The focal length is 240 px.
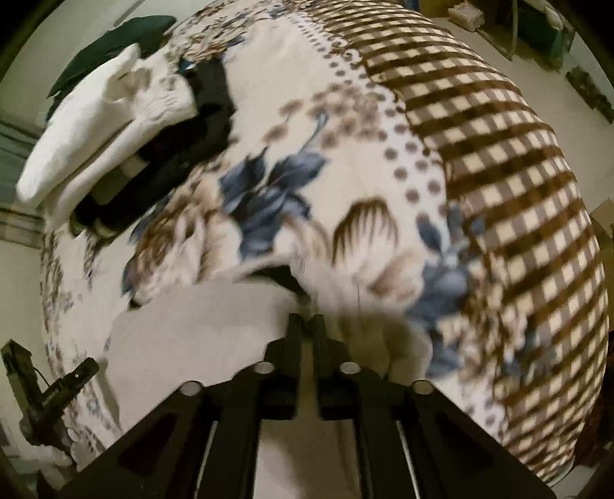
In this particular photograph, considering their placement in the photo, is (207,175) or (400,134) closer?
(400,134)

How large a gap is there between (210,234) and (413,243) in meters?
0.186

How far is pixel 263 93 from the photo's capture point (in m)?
0.234

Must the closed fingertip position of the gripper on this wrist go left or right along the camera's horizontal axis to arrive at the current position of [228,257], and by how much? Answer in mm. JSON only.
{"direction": "left", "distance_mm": 75}

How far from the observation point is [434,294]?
15.3cm

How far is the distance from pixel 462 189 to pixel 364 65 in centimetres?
17.8

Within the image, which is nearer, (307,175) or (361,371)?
(361,371)

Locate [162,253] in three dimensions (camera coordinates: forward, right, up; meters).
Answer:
(0.250, -0.177, 0.008)

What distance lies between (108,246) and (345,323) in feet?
1.446

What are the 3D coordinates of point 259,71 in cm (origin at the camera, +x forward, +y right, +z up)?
(24.8, -6.7, 26.4)

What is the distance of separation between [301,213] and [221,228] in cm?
8.3

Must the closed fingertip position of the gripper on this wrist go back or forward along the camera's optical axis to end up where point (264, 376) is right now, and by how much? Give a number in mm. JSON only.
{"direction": "back", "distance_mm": 56}

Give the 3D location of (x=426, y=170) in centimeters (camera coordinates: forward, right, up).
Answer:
(16.2, 9.6, 7.2)

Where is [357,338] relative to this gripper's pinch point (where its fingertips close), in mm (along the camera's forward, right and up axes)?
(19, 32, -15)

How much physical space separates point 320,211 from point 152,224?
0.767 feet

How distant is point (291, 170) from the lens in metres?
0.202

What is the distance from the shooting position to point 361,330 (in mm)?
150

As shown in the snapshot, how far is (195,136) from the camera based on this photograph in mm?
219

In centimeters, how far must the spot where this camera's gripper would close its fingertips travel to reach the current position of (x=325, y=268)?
6.0

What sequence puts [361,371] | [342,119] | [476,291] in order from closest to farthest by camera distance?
1. [361,371]
2. [476,291]
3. [342,119]

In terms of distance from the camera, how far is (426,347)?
145 mm

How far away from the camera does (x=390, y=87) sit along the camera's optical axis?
179 mm

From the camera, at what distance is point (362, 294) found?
16.8 centimetres

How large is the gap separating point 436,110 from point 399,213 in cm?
11.5

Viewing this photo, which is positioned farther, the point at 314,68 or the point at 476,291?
the point at 314,68

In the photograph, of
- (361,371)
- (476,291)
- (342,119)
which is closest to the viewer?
(361,371)

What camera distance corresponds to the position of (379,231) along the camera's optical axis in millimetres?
171
